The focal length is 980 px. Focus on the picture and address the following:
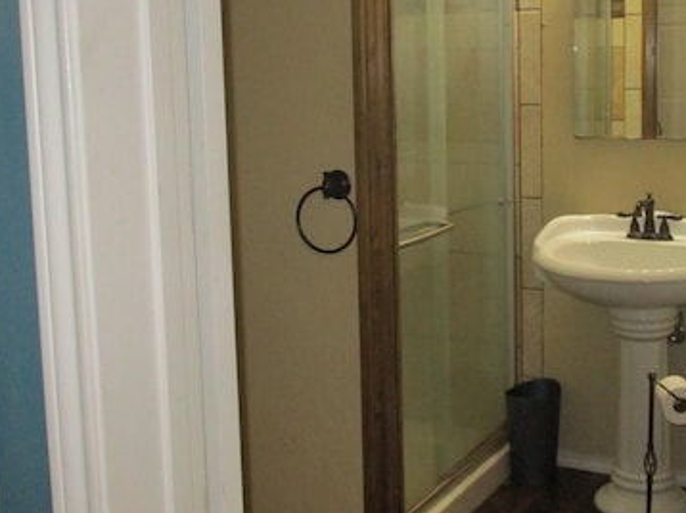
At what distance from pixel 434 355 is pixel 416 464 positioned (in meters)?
0.34

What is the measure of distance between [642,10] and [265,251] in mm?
1524

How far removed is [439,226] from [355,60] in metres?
0.99

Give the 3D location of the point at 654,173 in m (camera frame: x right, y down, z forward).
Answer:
(1.01, -0.27, 3.08)

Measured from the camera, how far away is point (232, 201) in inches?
92.8

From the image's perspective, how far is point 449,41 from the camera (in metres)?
3.00

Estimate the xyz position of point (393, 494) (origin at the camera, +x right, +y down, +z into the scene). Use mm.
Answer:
(123, 565, 2356)

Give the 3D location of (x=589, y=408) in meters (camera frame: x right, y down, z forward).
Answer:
(0.86, 0.53, 3.39)

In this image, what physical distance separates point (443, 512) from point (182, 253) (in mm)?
2101

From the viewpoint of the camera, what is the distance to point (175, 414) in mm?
1120

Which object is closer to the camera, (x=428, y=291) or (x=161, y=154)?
(x=161, y=154)

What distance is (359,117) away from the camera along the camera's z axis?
2150mm

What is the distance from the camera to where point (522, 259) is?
11.2 ft

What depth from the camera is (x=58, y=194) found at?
99 cm

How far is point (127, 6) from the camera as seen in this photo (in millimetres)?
1012

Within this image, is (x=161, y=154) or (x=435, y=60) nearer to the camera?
(x=161, y=154)

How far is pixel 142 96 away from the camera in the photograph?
104 centimetres

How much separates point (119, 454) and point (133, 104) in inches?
14.4

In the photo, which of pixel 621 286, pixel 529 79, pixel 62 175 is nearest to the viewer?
pixel 62 175

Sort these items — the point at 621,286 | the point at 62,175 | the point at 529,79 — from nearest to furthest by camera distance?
the point at 62,175 → the point at 621,286 → the point at 529,79

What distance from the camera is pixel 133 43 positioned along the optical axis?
102 cm

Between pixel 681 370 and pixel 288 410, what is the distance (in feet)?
4.79

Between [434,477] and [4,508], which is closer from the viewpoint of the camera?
[4,508]
